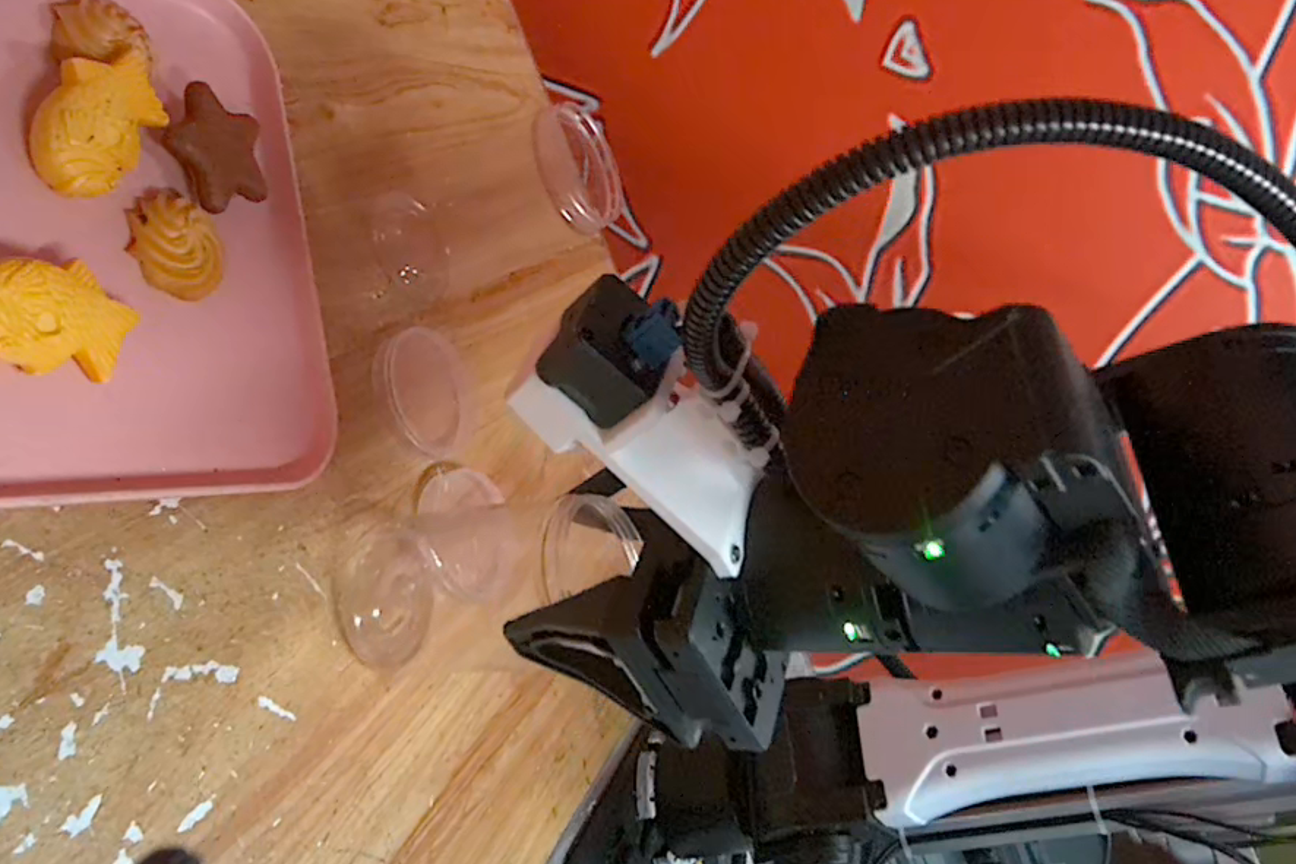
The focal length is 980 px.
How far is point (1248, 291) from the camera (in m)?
0.697
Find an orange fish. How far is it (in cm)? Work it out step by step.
Location: (29, 315)
Endpoints: (35, 372), (50, 264)
Apparent size = √((50 - 35)² + (372 - 264)²) = 109 px
Actual size ≈ 3.4 cm
Distance = focal length × actual size / apparent size = 980 × 3.4 / 109 = 30.6 cm
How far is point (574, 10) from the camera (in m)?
0.825
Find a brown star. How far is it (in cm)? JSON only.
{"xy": [214, 138], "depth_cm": 41.2}
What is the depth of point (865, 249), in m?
0.787
